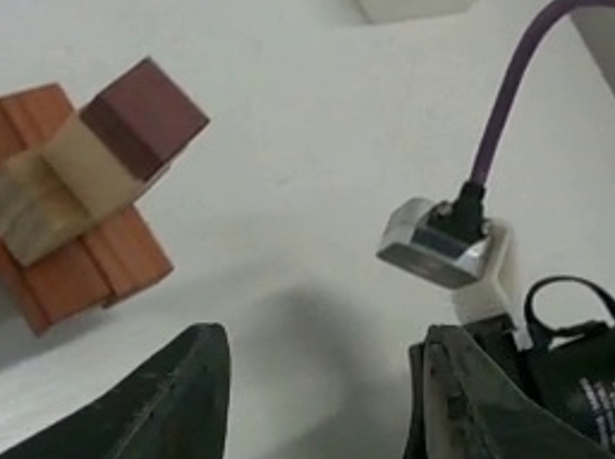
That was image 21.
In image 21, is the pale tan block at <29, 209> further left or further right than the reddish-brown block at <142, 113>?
Left
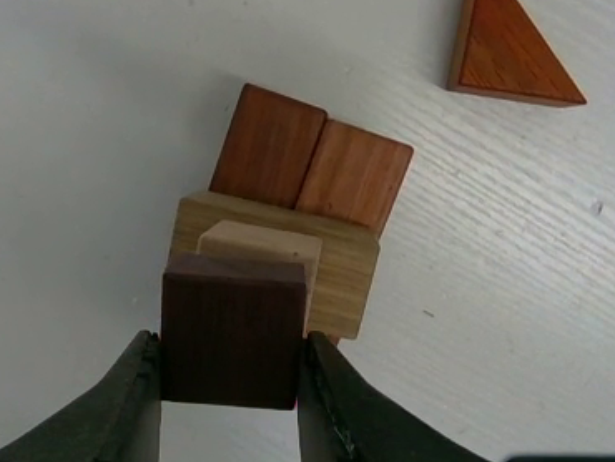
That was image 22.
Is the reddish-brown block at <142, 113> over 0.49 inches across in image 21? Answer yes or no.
Yes
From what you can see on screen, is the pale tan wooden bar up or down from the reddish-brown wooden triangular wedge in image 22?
Down
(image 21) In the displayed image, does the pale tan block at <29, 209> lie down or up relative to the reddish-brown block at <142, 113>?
Down
